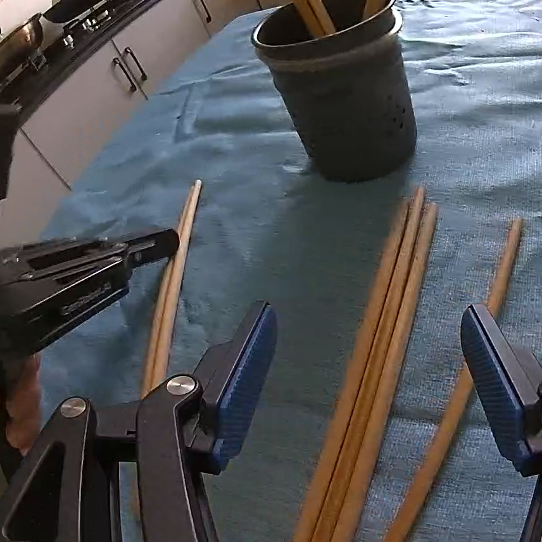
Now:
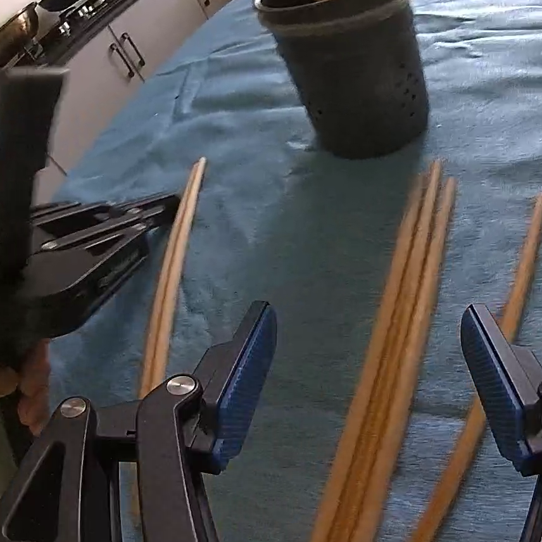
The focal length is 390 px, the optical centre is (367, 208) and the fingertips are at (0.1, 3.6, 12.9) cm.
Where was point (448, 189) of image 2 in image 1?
[430, 212]
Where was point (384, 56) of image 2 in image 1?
[372, 88]
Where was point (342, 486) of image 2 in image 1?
[327, 483]
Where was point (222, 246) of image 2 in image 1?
[219, 262]
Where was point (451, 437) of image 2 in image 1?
[426, 440]
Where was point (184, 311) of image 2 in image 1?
[184, 321]
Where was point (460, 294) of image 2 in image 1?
[438, 310]
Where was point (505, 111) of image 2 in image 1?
[489, 137]
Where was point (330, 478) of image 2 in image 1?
[315, 475]
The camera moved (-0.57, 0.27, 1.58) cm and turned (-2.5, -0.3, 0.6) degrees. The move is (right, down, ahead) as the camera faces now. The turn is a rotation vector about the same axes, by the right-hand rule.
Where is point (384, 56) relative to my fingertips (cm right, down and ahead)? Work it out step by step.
In image 1: (372, 88)
Lens distortion: too large to triangulate
Depth: about 17.8 cm
Right of the camera: about 0.8 cm
Down from the camera: about -7.4 cm
From the fingertips = (right, down, depth) - fingertips = (0.8, -7.4, 17.8) - (0.1, 3.6, 12.9) = (0.7, -11.0, 4.9) cm
If I closed now, would that point be between the fingertips? no
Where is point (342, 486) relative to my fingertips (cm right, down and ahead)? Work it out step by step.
In image 1: (327, 483)
Lens distortion: large, but it has little effect on this depth
With the camera's turn undone = (327, 483) rotated by (2.5, 0.3, -0.6) degrees = (333, 459)
Disparity in y = 459 - 486 = -27 px
Pixels from centre = 459 - 208 = 251 px
Depth = (focal length * move down - pixels from centre * move ahead) / disparity = (390 * 0.27 - 251 * 1.58) / (-27) = (105.3 - 396.58) / (-27) = -291.28 / (-27) = 10.8 cm
Right of the camera: about -0.8 cm
Down from the camera: about 9.5 cm
From the fingertips = (right, down, depth) - fingertips = (-0.8, 9.5, 10.8) - (0.1, 3.6, 12.9) = (-0.9, 5.9, -2.1) cm
If I closed now, would that point be between the fingertips? no
